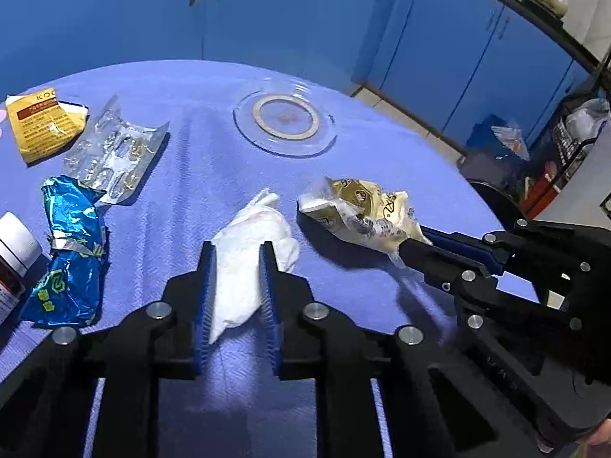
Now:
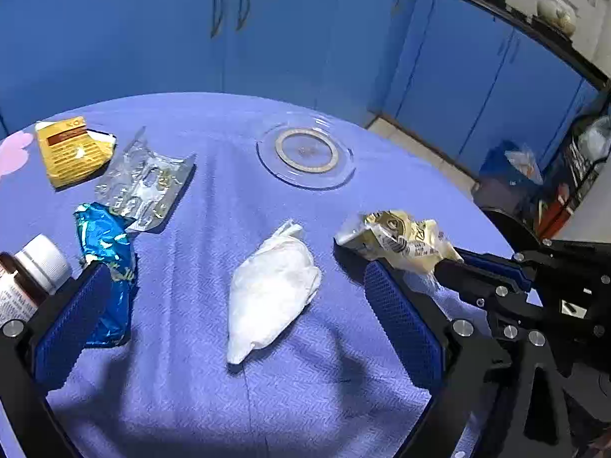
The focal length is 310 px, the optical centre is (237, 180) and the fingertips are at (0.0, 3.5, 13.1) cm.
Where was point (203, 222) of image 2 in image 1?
[177, 193]
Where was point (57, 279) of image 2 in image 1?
[27, 258]
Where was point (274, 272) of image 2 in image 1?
[249, 244]
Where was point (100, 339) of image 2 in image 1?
[71, 319]
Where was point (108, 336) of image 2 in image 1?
[79, 315]
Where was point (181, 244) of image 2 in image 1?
[153, 216]
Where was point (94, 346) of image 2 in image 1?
[66, 326]
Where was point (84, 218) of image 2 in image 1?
[51, 192]
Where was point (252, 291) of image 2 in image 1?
[225, 265]
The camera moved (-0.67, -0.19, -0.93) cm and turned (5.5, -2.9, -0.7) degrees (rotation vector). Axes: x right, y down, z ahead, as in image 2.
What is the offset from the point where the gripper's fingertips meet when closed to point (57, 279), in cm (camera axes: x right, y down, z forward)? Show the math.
In image 1: (27, 258)
Lens distortion: too large to triangulate
Depth by eye ≈ 13.9 cm
Right of the camera ≈ -9.6 cm
Down from the camera ≈ 5.2 cm
Offset = (right, down, depth) − fingertips = (-9.6, 5.2, 13.9) − (0.0, 3.5, 13.1) = (-9.6, 1.7, 0.8) cm
Between the fingers? no
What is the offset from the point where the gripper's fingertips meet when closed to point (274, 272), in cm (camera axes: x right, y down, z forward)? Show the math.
In image 1: (249, 244)
Lens distortion: too large to triangulate
Depth by eye ≈ 14.8 cm
Right of the camera ≈ 1.9 cm
Down from the camera ≈ 4.5 cm
Offset = (right, down, depth) − fingertips = (1.9, 4.5, 14.8) − (0.0, 3.5, 13.1) = (1.9, 1.0, 1.7) cm
Between the fingers? maybe
